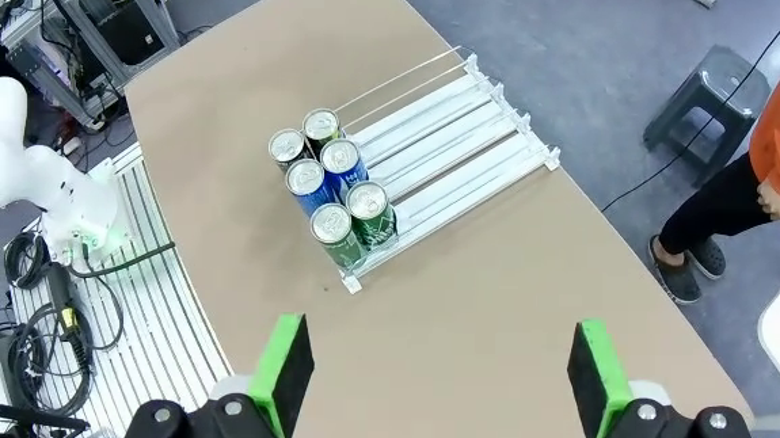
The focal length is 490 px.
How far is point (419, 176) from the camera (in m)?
0.760
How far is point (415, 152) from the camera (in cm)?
77.8
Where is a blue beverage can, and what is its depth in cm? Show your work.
Pixel: (341, 155)
Edge pixels: (327, 175), (363, 161)
Size in the image = sqrt((363 - 327)^2 + (175 - 161)^2) = 39 px
Actual size ≈ 4.9 cm
Distance from the camera = focal length * actual size / size in the image = 490 * 4.9 / 39 = 61.6 cm
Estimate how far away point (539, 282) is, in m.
0.689
